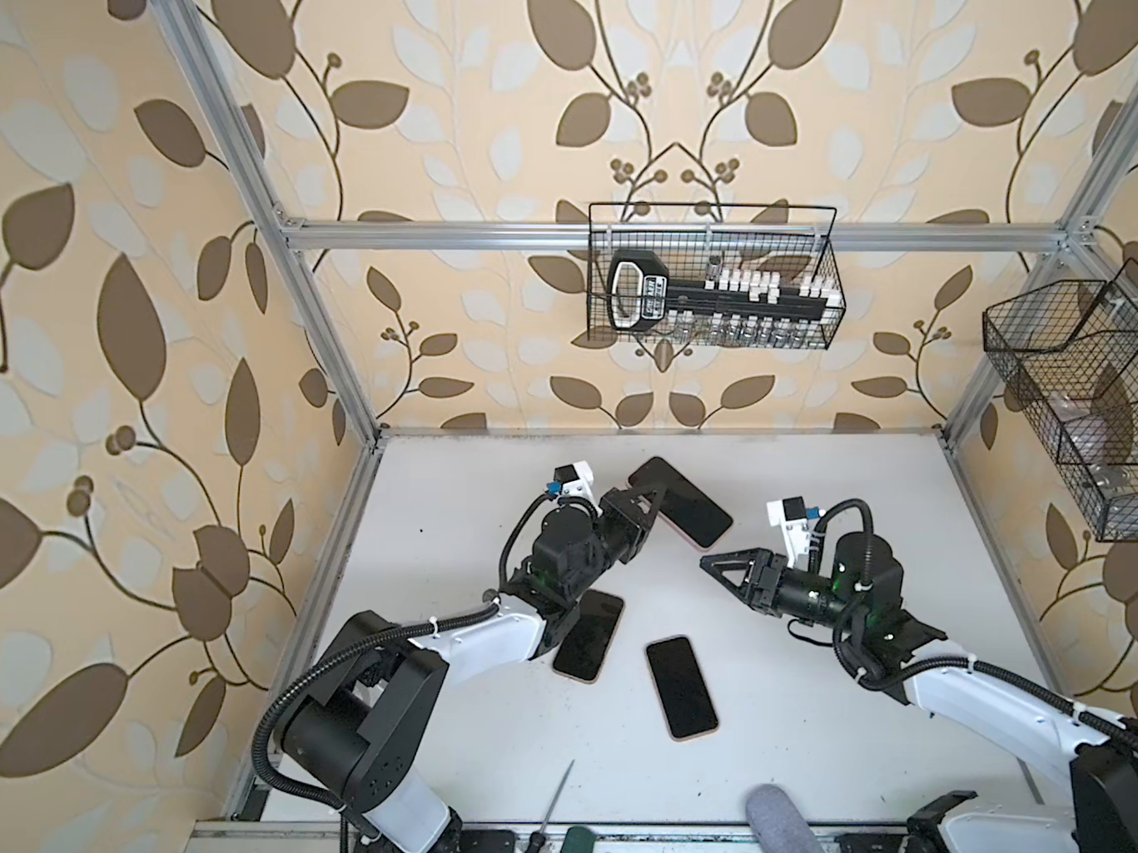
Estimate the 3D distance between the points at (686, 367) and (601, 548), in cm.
52.1
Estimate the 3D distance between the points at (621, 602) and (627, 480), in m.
0.245
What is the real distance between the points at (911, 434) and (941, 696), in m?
0.771
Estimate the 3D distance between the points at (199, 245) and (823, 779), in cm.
108.3
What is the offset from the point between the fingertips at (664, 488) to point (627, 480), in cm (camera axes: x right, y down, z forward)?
-5.1, -1.1, -0.8
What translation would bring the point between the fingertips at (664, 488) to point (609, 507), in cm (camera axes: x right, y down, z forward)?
-7.3, 2.3, -7.7
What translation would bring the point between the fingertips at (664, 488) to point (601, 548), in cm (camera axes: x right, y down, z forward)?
-8.2, 7.3, -9.0
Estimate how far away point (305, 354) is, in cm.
107.2
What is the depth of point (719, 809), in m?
0.790
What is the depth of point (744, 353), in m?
1.125
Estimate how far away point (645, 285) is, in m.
0.839
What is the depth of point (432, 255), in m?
0.978
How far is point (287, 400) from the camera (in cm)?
101.3
